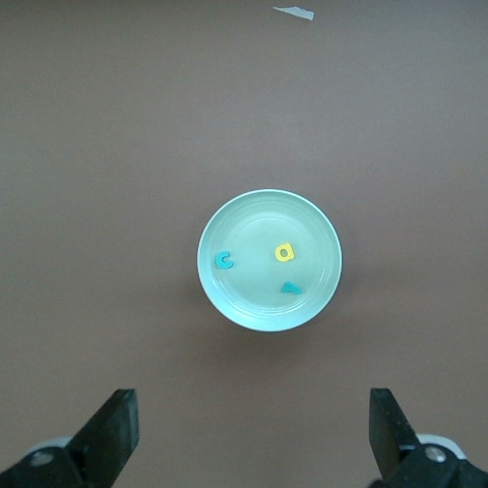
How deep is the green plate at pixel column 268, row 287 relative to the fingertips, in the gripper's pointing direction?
399 mm
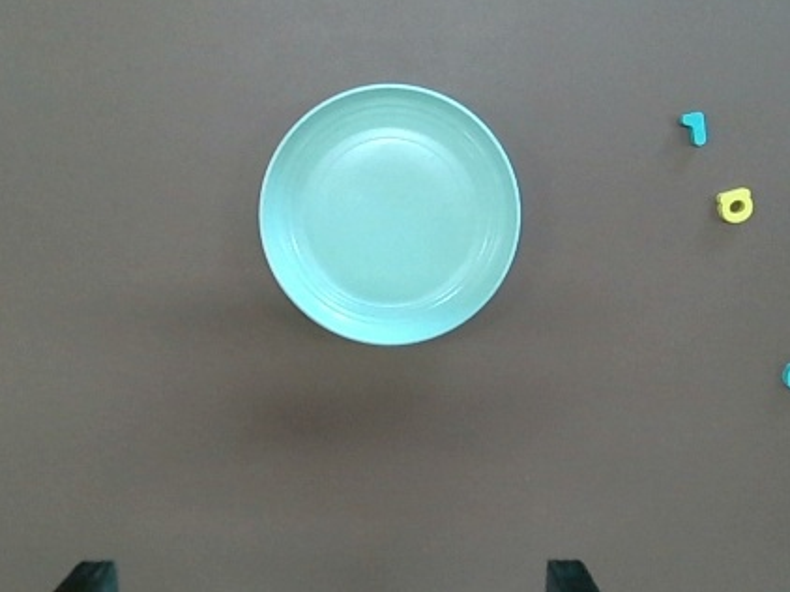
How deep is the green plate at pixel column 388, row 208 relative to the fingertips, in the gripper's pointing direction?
414 mm
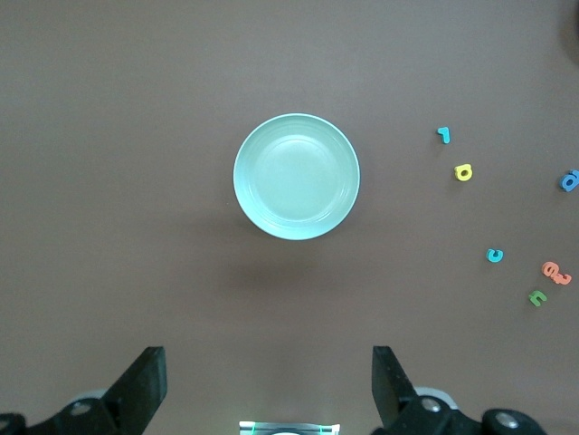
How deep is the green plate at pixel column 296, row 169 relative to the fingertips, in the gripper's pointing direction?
413 mm
